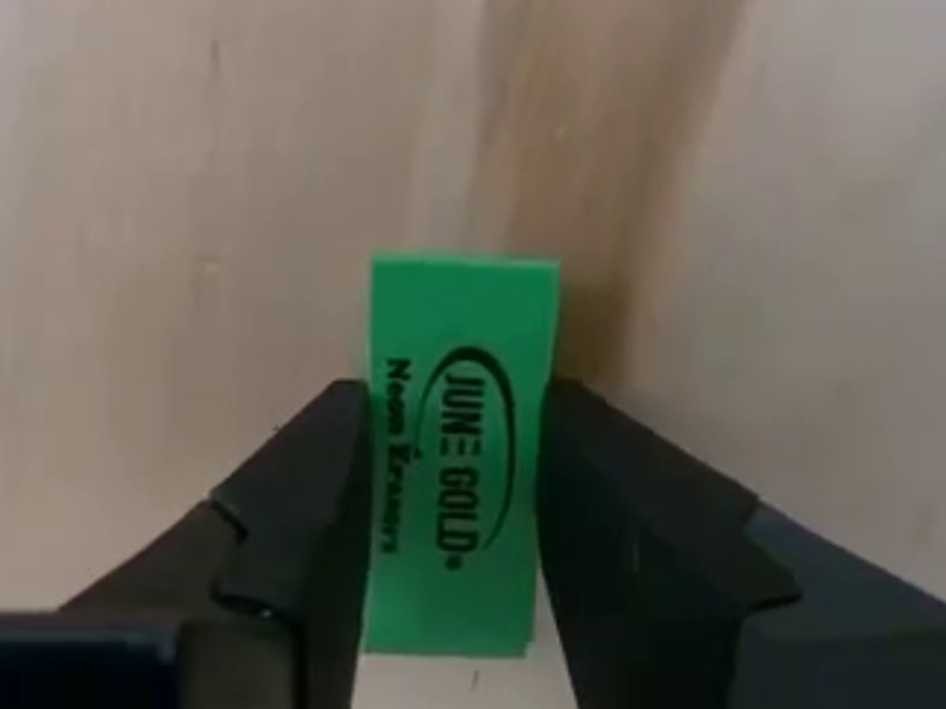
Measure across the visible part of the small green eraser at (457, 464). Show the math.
Real size ≈ 4.1 cm
Endpoints: (450, 655), (466, 259)
Size in the image = √((466 − 450)² + (655 − 259)²) = 396 px
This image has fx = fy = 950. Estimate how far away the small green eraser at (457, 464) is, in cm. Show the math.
Depth = focal length × real size ÷ size in the image = 950 × 4.1 ÷ 396 = 9.8 cm
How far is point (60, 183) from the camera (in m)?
0.097
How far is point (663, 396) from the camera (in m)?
0.100
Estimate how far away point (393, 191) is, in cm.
9.6
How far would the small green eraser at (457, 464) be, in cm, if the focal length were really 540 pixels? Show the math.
Depth = focal length × real size ÷ size in the image = 540 × 4.1 ÷ 396 = 5.6 cm
